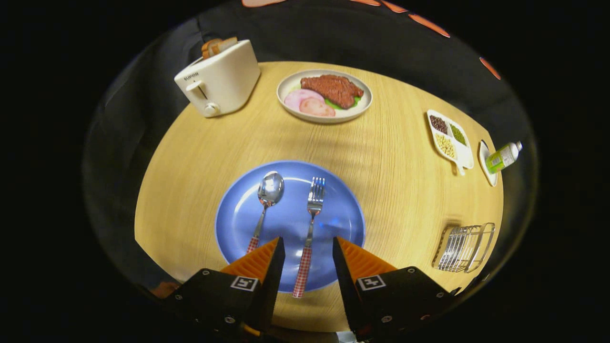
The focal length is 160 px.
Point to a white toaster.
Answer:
(219, 81)

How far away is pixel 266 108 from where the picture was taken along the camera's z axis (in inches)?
11.69

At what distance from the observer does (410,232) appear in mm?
199

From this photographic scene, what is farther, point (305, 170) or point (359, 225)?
point (305, 170)

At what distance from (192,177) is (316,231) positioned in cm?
26.1

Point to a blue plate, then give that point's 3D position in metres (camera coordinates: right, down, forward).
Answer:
(333, 214), at (0.034, 0.058, 0.208)

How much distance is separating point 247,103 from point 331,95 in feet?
0.633

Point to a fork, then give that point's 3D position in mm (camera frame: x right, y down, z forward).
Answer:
(310, 224), at (2, 74, 207)

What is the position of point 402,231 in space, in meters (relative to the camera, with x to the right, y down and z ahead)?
(0.148, 0.097, 0.201)

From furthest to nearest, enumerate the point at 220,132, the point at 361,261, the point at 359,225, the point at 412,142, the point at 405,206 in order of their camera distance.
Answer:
the point at 220,132 → the point at 412,142 → the point at 405,206 → the point at 359,225 → the point at 361,261

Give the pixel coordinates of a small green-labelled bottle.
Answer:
[504, 157]

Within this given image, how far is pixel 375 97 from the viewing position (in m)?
0.304

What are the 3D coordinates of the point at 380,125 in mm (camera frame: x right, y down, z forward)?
(140, -118, 270)

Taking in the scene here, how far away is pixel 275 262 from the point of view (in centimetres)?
10.8

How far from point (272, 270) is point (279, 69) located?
535mm

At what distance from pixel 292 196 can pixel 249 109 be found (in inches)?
9.72

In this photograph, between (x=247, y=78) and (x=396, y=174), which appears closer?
(x=396, y=174)

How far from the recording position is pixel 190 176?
0.821ft

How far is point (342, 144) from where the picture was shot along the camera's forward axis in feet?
0.844

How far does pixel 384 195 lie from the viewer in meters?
0.223

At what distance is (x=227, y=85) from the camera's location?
0.694 feet

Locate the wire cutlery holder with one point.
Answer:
(464, 247)

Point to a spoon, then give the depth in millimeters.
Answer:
[267,200], 215 millimeters
